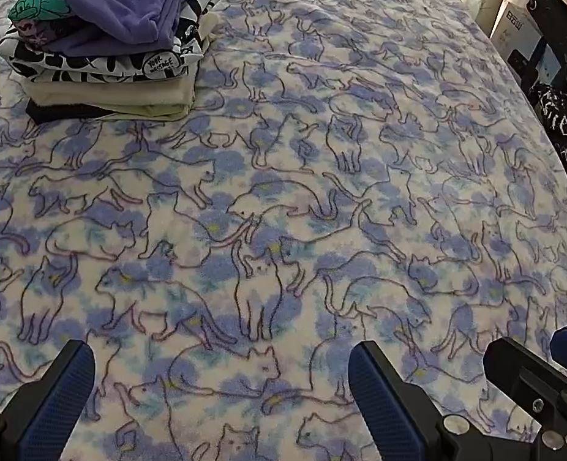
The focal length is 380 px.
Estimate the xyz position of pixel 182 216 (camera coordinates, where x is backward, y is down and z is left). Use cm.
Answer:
(-44.7, -1.8, 12.2)

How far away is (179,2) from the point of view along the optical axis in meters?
0.44

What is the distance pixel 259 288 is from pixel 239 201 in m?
0.12

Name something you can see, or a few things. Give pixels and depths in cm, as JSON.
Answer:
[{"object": "cat-print fleece blanket", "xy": [281, 199], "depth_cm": 48.7}]

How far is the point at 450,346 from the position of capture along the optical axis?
1.382 ft

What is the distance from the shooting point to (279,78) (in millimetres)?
599

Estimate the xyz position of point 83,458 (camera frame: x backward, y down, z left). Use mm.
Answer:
(-270, 217, 180)

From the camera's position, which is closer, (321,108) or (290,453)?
(290,453)

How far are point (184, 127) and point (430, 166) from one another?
15.24 inches

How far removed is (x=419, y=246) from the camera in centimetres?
49.3

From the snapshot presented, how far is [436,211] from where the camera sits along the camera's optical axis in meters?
0.53

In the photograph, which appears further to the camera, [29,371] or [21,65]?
[21,65]

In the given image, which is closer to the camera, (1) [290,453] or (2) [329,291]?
(1) [290,453]

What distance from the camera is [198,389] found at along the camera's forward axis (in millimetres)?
343

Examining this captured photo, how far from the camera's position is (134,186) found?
1.502 ft

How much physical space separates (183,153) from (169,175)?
0.141 ft

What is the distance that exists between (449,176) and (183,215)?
0.42m

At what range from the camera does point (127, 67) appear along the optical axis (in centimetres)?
43.1
